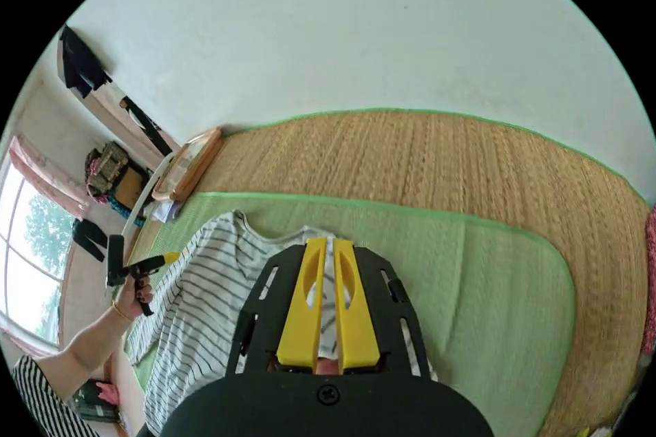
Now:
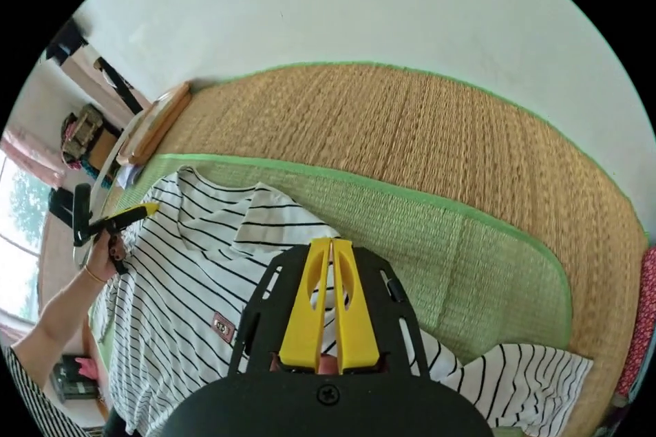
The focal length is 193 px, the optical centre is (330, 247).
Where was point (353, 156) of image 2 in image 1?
[378, 189]
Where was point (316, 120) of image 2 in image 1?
[345, 162]
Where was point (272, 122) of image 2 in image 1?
[309, 165]
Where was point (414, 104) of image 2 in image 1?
[420, 142]
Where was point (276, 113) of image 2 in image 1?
[311, 158]
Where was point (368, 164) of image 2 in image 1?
[391, 194]
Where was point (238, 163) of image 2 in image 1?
[284, 199]
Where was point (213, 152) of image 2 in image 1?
[258, 190]
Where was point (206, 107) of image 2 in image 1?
[242, 151]
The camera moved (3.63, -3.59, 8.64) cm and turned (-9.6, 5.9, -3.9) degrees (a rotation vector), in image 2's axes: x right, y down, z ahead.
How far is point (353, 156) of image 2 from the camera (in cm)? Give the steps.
Match in image 1: (378, 189)
Lens distortion: too large to triangulate
Depth by eye ≈ 29.3 cm
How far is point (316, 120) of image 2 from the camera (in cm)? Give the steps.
Match in image 1: (345, 162)
Lens distortion: too large to triangulate
Depth by eye ≈ 32.9 cm
